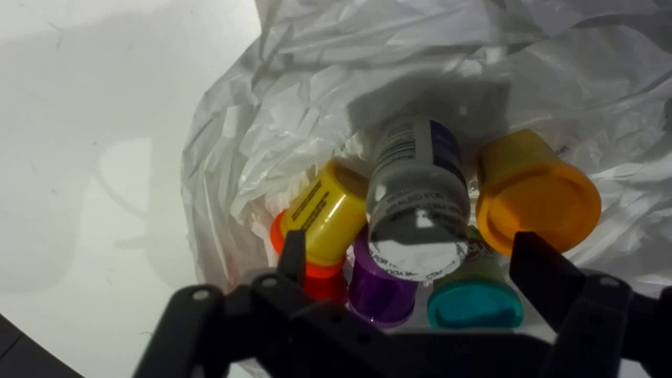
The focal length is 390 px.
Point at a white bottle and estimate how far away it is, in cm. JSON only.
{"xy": [420, 184], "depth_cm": 15.7}
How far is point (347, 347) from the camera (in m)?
0.082
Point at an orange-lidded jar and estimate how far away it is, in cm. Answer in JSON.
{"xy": [541, 205], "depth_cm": 17.3}
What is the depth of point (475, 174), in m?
0.217
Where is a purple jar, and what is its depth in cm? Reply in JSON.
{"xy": [380, 293], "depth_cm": 23.9}
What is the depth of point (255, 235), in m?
0.253
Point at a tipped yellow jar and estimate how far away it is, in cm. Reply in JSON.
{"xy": [328, 210], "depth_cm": 20.8}
